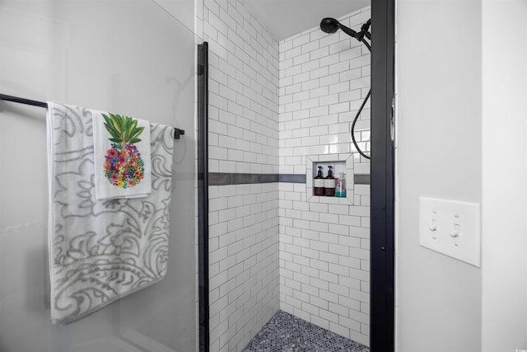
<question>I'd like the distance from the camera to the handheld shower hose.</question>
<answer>Approx. 120.0 centimetres.</answer>
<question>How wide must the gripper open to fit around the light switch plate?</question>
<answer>Approx. 12.2 centimetres.</answer>
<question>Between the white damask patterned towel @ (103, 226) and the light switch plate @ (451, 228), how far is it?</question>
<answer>Approx. 87.3 centimetres.</answer>
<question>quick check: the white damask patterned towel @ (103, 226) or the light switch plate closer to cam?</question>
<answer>The light switch plate.</answer>
